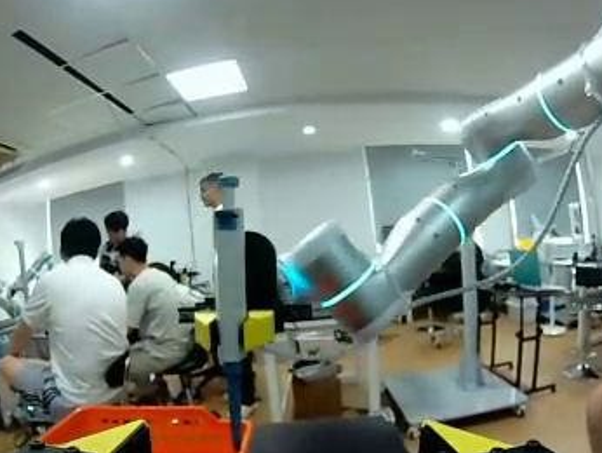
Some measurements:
The surface at (286, 46) and the surface at (383, 265): which is further from the camera?
surface at (286, 46)
The surface at (115, 46) and the surface at (124, 298): which is further from the camera?
surface at (115, 46)
The surface at (289, 154) and the surface at (181, 70): which is further from the camera?
surface at (289, 154)
How far away does the surface at (308, 68) sit from the point where this was shot in m? Leave out the unit.
3.11
